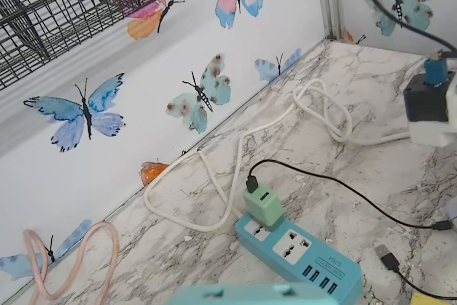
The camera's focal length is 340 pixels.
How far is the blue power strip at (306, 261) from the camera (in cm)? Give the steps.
True size: about 15.8 cm
Edges: (240, 219), (359, 296)
Size in the image = sqrt((359 - 240)^2 + (296 - 219)^2) = 142 px
Depth = focal length * true size / size in the image = 340 * 15.8 / 142 = 37.8 cm
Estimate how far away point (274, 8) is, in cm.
69.8
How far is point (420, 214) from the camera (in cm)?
41.1
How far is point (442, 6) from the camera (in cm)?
64.2
